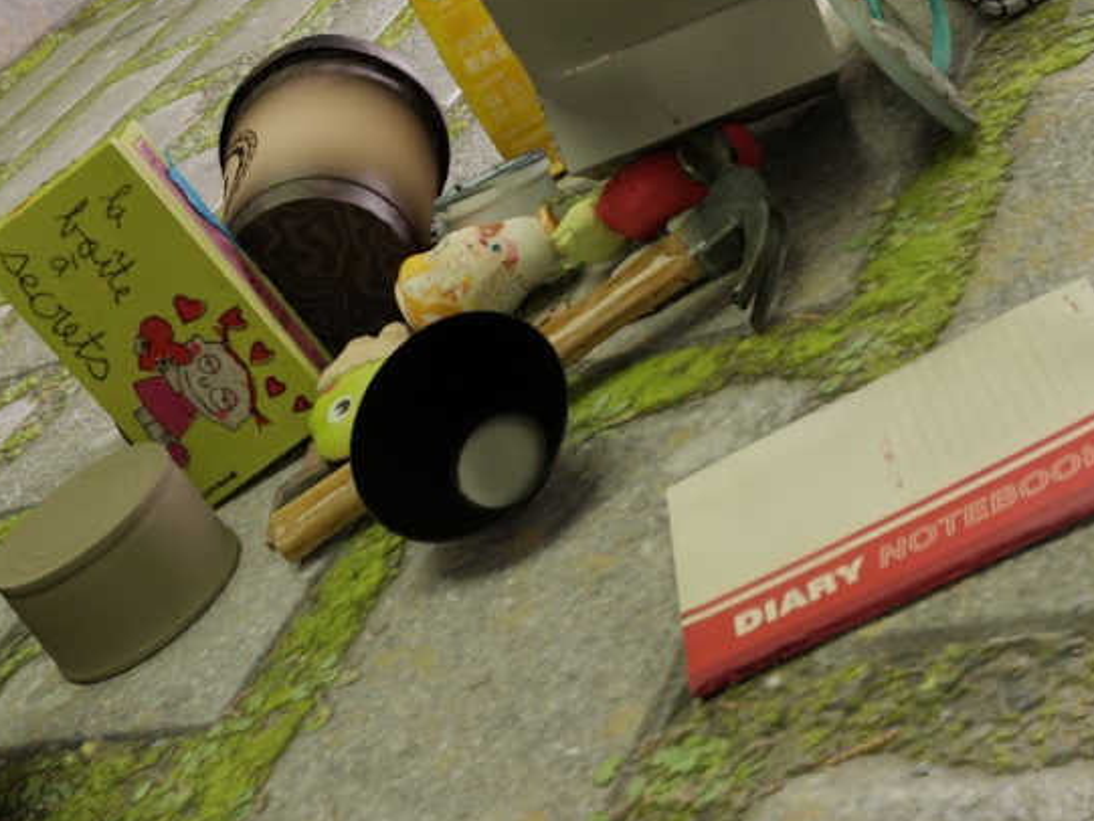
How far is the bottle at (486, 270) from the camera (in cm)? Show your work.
Edges: (395, 292), (560, 258)
True size parallel to the image plane: about 10.4 cm
Size in the image = sqrt((560 - 395)^2 + (292 - 258)^2) = 168 px
Focal length: about 1860 px
Distance from the camera = focal length * true size / size in the image = 1860 * 10.4 / 168 = 115.1 cm
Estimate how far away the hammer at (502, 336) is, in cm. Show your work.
Edges: (278, 554), (766, 186)
True size parallel to the image plane: about 33.1 cm
Size in the image = sqrt((766 - 278)^2 + (554 - 186)^2) = 611 px
Distance from the camera = focal length * true size / size in the image = 1860 * 33.1 / 611 = 100.8 cm
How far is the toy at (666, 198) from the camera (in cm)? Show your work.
Edges: (557, 256), (747, 129)
True size parallel to the image plane: about 13.4 cm
Size in the image = sqrt((747 - 557)^2 + (256 - 129)^2) = 229 px
Distance from the camera = focal length * true size / size in the image = 1860 * 13.4 / 229 = 108.8 cm
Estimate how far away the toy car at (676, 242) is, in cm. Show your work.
Edges: (617, 266), (744, 257)
True size parallel to the image plane: about 7.2 cm
Size in the image = sqrt((744 - 617)^2 + (266 - 257)^2) = 127 px
Distance from the camera = focal length * true size / size in the image = 1860 * 7.2 / 127 = 105.4 cm
